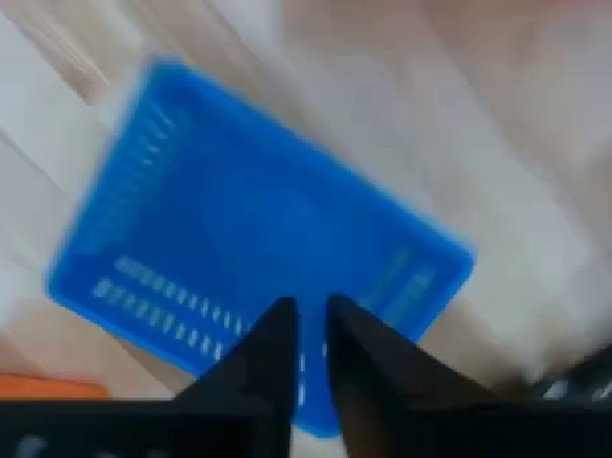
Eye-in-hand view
Determine if the end effector, advanced 80 mm along its pointing direction, would still be short of the blue basket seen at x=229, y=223. (Y/N) -> Y
Can you confirm the jaws are lined up with the blue basket to within 20 mm? (Y/N) -> N
